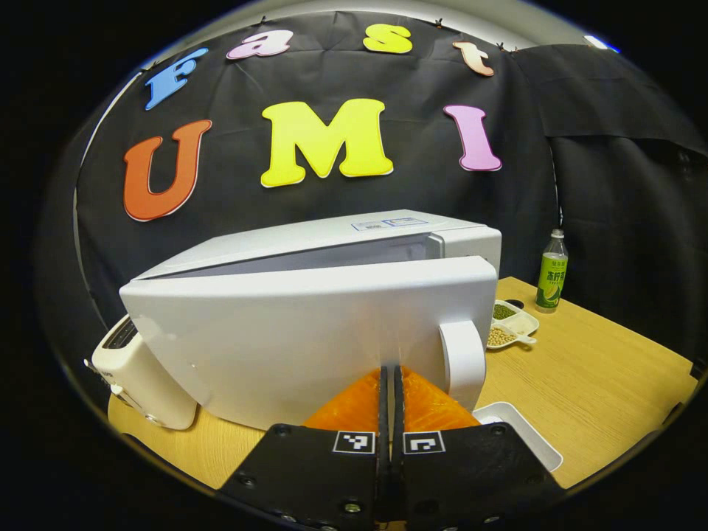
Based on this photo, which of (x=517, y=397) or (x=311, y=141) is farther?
(x=311, y=141)

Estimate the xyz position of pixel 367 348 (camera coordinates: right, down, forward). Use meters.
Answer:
(0.007, 0.055, 0.131)

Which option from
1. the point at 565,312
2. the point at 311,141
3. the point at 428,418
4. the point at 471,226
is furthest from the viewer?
the point at 311,141

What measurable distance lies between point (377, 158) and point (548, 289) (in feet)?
1.902

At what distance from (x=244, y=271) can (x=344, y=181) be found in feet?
1.628

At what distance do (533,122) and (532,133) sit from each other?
7.1 centimetres

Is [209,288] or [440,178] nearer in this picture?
[209,288]

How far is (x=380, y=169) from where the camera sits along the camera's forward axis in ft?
1.996

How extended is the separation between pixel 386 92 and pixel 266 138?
1.300ft

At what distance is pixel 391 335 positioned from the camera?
12.9 centimetres

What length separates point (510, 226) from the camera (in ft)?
2.231

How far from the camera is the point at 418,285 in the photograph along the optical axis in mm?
121

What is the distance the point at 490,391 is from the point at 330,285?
0.317 m

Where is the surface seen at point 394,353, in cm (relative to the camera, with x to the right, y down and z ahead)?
(2.3, 6.1, 13.3)

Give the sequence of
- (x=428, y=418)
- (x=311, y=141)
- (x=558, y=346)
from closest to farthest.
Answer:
(x=428, y=418) → (x=558, y=346) → (x=311, y=141)

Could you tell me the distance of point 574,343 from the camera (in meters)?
0.282

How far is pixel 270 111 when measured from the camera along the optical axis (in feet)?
1.632

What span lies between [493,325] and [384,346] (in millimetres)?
381

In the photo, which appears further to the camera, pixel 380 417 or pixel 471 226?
pixel 471 226

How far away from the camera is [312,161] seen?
56.9cm

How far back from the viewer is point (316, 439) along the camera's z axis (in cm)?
6.2

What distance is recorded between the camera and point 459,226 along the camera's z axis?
0.738 ft

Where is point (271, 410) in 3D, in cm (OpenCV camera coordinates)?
(-7.4, 13.0, 15.0)
